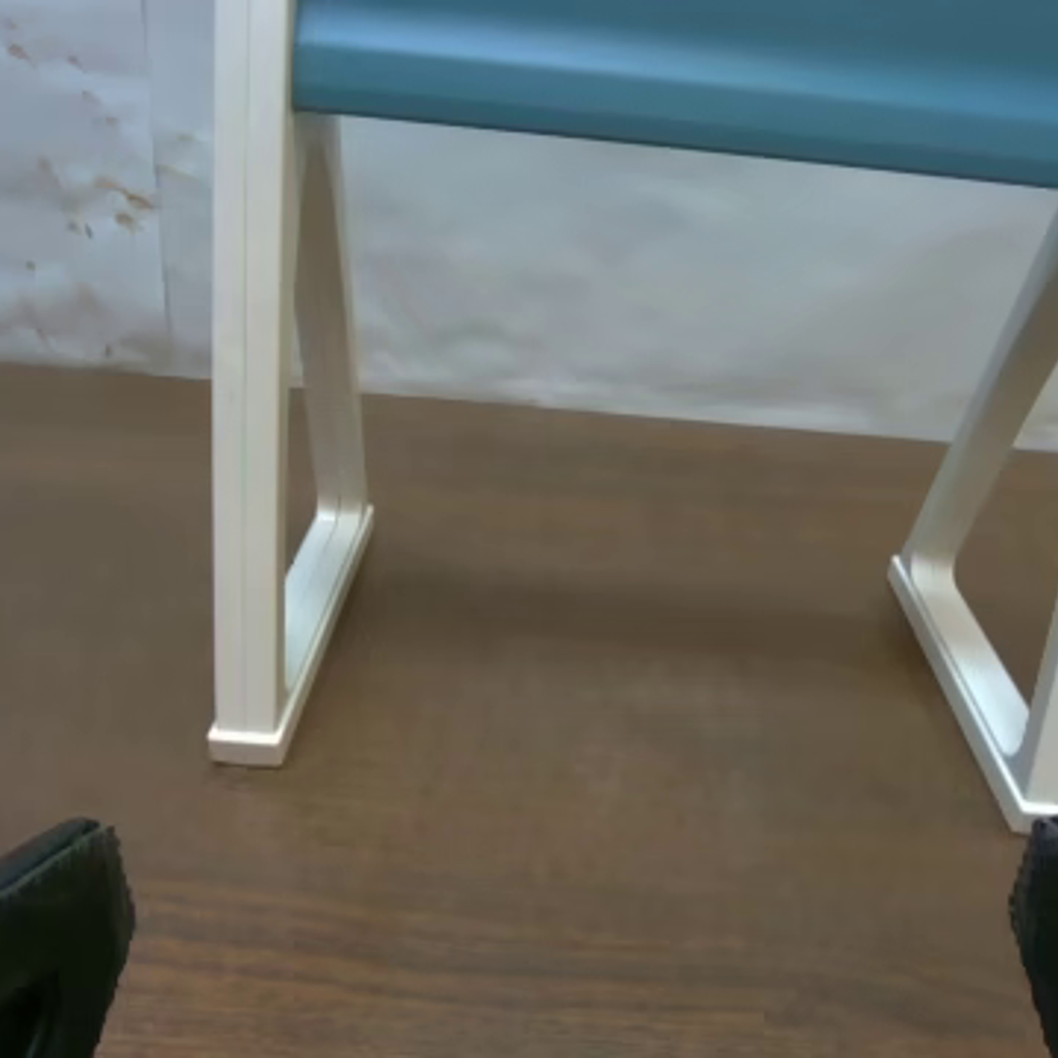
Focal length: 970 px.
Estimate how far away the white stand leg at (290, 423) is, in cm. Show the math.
Actual size: about 20.6 cm
Edges: (288, 742), (293, 116)
Size in the image = sqrt((293 - 288)^2 + (742 - 116)^2) = 626 px
Depth = focal length * actual size / size in the image = 970 * 20.6 / 626 = 31.9 cm
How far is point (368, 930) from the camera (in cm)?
28.4
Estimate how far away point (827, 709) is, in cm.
39.2
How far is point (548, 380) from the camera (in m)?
0.628
